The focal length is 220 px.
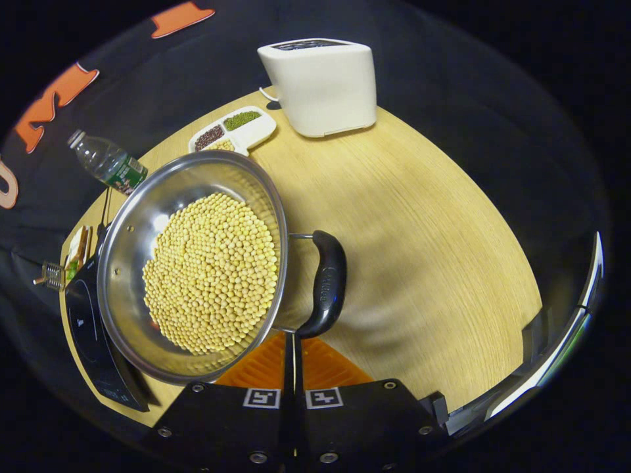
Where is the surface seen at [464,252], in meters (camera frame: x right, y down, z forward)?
(0.151, 0.017, 0.172)

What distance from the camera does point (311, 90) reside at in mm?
177

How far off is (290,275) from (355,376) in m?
0.129

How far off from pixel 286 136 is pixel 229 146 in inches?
3.54

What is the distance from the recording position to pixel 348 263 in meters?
0.190

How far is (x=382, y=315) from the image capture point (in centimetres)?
16.5

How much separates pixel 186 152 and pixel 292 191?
10.91 inches

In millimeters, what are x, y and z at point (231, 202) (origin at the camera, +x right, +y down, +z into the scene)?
(-96, -46, 224)

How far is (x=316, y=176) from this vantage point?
238 millimetres

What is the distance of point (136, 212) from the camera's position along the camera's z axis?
0.693 feet

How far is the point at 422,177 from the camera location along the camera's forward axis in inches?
8.37

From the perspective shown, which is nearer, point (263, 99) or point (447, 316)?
point (447, 316)

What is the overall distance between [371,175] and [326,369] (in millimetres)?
214

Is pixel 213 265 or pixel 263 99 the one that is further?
pixel 263 99

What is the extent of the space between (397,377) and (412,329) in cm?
5.3

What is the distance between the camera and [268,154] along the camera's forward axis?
0.882 ft

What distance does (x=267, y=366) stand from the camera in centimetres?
8.7

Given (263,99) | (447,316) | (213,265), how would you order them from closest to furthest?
(447,316) < (213,265) < (263,99)

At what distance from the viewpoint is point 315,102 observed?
193 millimetres

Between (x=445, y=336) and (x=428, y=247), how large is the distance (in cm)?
9.7

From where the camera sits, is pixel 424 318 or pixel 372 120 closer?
pixel 424 318

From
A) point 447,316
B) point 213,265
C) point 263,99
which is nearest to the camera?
point 447,316

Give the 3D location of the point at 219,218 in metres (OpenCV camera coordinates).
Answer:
(-0.108, -0.024, 0.220)
